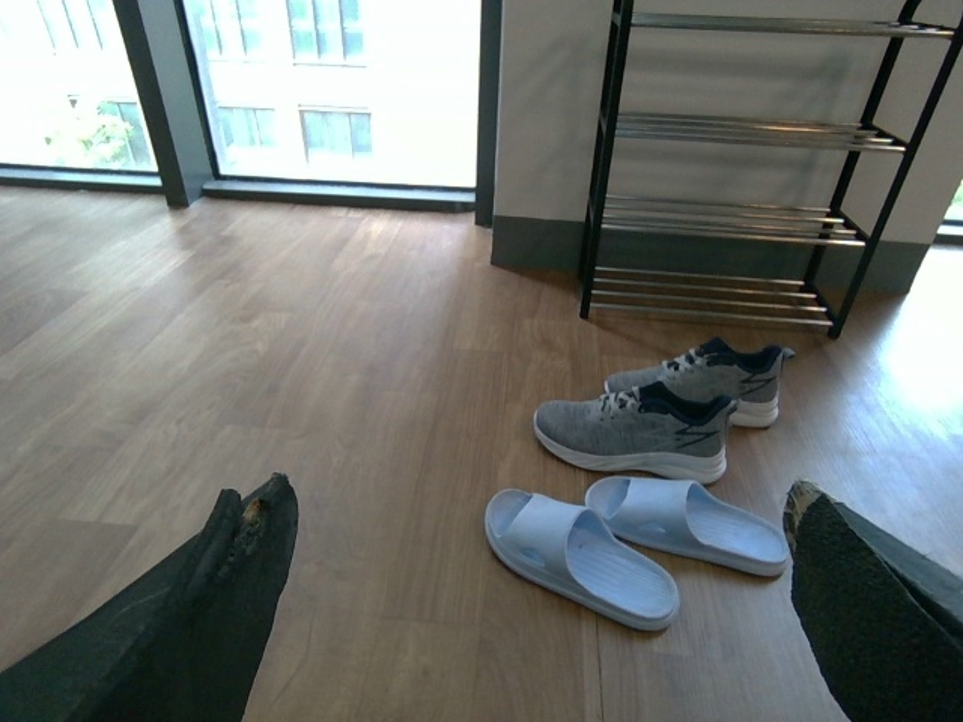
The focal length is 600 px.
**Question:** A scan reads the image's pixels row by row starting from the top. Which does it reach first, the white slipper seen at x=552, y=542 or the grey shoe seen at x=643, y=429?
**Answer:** The grey shoe.

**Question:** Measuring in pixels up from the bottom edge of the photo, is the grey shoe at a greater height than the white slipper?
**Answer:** Yes.

